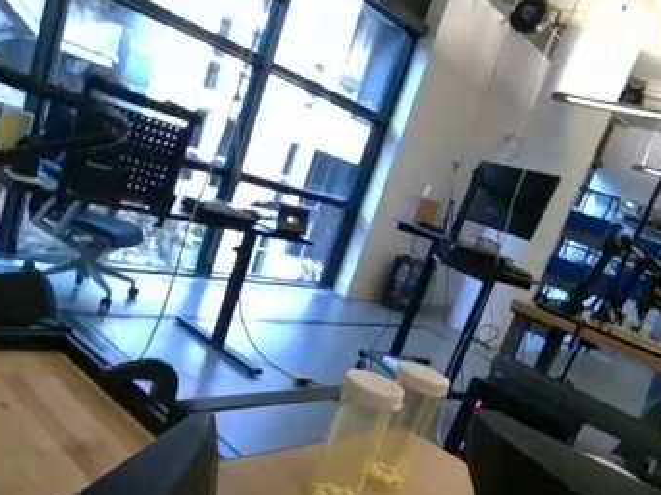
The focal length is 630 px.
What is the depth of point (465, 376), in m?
3.559
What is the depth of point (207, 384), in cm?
298.4
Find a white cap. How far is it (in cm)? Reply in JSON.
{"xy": [369, 388], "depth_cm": 26.4}
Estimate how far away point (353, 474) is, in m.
0.281
